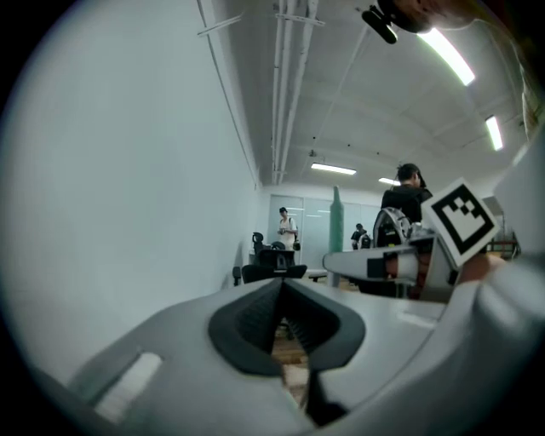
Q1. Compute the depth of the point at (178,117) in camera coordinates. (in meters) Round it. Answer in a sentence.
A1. The camera is separated from the point at (178,117) by 0.41 m.

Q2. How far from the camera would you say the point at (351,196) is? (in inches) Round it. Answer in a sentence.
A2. Along the camera's viewing axis, the point at (351,196) is 158 in out.

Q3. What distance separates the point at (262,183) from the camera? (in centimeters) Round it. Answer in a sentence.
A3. The depth of the point at (262,183) is 388 cm.

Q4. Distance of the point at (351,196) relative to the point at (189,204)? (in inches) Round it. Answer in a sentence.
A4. distance from the point at (189,204) to the point at (351,196) is roughly 181 in

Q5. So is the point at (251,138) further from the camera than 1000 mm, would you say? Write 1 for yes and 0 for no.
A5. 1

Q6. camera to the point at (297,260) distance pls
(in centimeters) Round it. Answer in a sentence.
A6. The camera sees the point at (297,260) at a depth of 369 cm.

